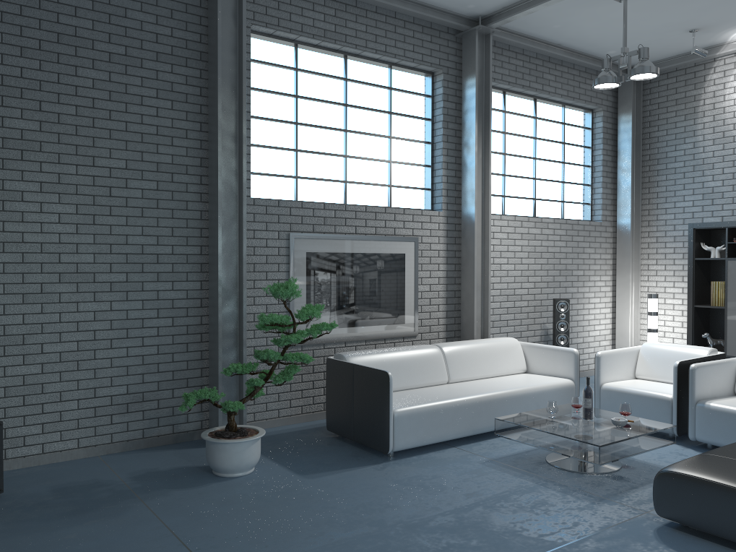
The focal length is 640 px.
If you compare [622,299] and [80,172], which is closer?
[80,172]

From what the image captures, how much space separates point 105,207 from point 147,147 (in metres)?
0.57

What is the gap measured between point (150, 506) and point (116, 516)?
209mm

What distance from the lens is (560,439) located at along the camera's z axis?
4623mm

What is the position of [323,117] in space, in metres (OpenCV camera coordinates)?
(-0.42, -1.52, 6.14)

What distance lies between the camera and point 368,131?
21.1ft

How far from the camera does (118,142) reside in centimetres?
486

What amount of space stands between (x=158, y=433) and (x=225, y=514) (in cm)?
162

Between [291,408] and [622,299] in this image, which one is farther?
[622,299]

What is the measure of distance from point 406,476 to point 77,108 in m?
3.54

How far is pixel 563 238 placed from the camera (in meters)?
7.95

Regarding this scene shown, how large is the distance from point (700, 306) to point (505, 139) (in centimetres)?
293

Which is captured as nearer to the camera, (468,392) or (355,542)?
(355,542)

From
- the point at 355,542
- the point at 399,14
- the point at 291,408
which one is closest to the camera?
the point at 355,542

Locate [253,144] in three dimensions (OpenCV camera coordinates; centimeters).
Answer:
(-102, -117, 570)

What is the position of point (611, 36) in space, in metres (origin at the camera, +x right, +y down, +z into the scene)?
(2.73, -2.69, 7.18)

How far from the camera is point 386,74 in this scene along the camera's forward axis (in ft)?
21.5

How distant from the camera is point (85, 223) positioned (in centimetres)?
473

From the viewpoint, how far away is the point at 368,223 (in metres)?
6.23

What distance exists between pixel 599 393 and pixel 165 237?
398 centimetres

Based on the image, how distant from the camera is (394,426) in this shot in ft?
15.4

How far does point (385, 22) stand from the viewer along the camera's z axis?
6.30m

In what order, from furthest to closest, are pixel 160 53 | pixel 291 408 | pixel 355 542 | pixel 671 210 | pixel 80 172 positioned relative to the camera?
pixel 671 210 → pixel 291 408 → pixel 160 53 → pixel 80 172 → pixel 355 542
